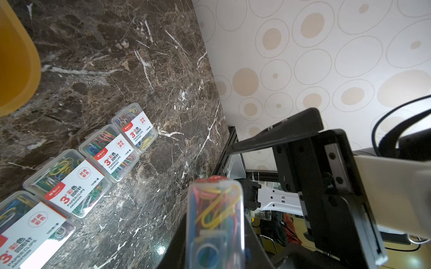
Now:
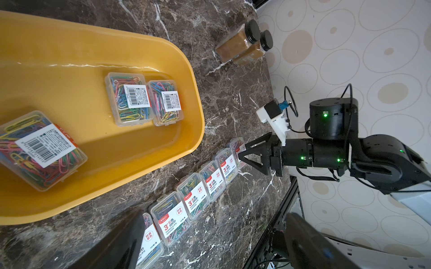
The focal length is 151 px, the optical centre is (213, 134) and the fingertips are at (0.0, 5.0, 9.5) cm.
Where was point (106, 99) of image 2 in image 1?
out of view
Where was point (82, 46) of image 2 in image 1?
out of view
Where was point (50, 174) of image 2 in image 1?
out of view
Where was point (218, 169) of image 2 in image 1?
[121, 136]
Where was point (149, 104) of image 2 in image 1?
out of view
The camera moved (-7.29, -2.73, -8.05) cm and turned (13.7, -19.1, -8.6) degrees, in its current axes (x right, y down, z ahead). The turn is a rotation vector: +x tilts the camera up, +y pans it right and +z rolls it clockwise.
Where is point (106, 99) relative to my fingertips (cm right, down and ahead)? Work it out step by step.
In image 1: out of view, so can't triangulate
Depth by eye: about 21.9 cm
Right of the camera: about -15.5 cm
Down from the camera: about -4.8 cm
From the fingertips = (right, down, depth) - fingertips = (-15.5, -4.8, 21.9) - (0.0, 5.0, 9.5) = (-15.5, -9.8, 12.4) cm
Between the fingers? no
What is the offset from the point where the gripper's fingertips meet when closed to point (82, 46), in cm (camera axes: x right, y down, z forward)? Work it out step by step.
In image 1: out of view, so can't triangulate
Depth by eye: about 17.4 cm
Right of the camera: about -15.1 cm
Down from the camera: about -9.6 cm
From the fingertips = (right, down, depth) - fingertips = (-15.1, -9.6, 17.4) - (0.0, 5.0, 9.5) = (-15.1, -14.6, 7.9) cm
Between the fingers? no
